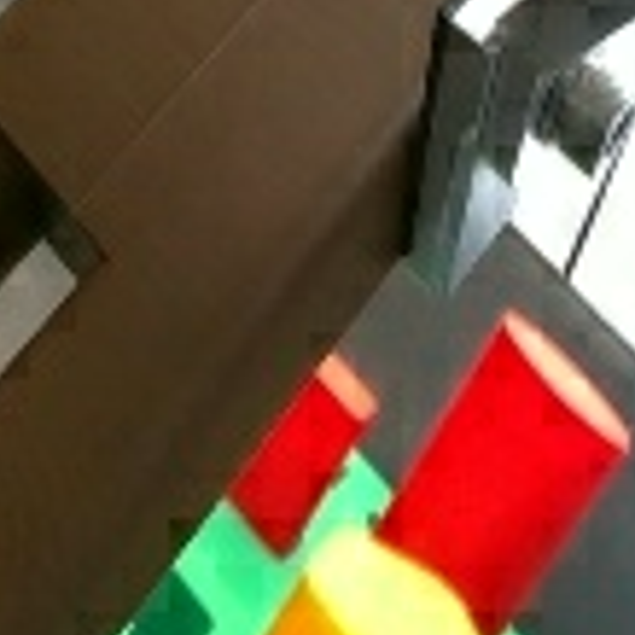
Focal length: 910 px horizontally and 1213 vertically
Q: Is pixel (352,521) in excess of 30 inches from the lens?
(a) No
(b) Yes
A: (a) No
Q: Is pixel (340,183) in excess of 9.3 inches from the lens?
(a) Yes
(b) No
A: (b) No
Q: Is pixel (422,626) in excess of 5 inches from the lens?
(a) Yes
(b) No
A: (a) Yes
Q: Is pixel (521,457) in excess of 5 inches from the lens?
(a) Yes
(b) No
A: (a) Yes
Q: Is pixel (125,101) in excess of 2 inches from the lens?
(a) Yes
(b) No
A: (a) Yes
